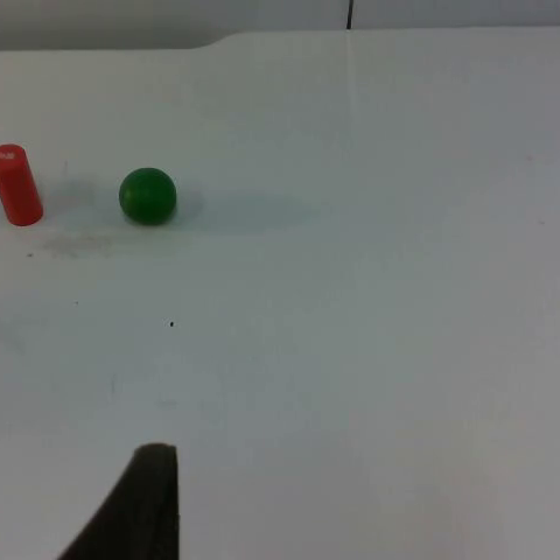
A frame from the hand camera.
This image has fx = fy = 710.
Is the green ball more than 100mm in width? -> No
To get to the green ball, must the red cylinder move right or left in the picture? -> Right
